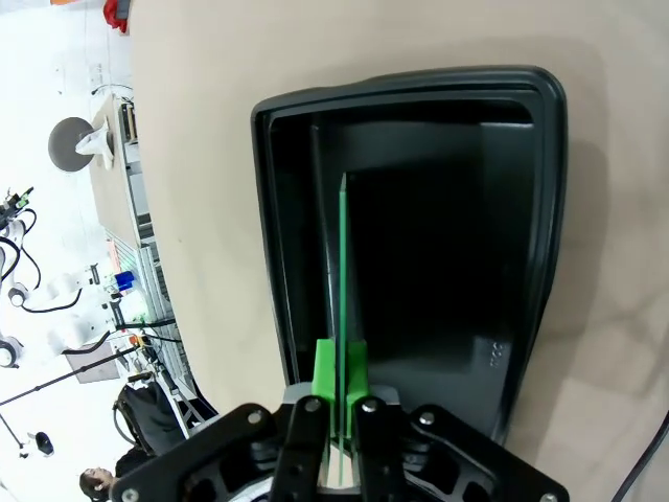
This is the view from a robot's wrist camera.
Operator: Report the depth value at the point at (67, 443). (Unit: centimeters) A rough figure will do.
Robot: Estimated at 213 centimeters.
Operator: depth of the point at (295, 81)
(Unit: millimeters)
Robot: The camera is 185 millimeters from the point at (295, 81).
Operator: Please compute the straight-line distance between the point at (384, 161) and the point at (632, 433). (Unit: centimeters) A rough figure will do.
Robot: roughly 16 centimeters
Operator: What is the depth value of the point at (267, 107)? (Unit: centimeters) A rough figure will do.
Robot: 16 centimeters or so.
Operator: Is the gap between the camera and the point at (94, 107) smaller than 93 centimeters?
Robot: no
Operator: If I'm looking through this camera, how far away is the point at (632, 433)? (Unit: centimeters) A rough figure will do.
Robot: 10 centimeters from the camera.
